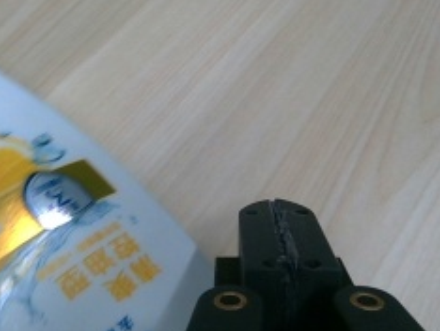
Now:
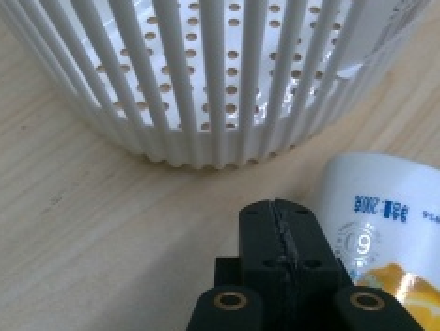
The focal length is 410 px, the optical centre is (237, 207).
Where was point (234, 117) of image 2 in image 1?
out of view
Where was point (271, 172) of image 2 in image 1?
out of view
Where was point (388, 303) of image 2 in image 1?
on the gripper
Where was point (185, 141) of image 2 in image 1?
out of view
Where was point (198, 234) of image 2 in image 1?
out of view
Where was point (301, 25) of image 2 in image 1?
out of view
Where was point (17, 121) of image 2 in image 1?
out of view
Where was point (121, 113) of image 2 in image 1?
out of view
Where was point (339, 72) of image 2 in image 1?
out of view
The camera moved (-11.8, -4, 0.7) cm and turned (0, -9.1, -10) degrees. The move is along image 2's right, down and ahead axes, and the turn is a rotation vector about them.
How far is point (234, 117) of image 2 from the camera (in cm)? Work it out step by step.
Match in image 1: out of view, so can't triangulate
Depth ~ 11.1 cm
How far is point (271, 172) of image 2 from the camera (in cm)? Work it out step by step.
Match in image 1: out of view, so can't triangulate
Depth ~ 14.8 cm
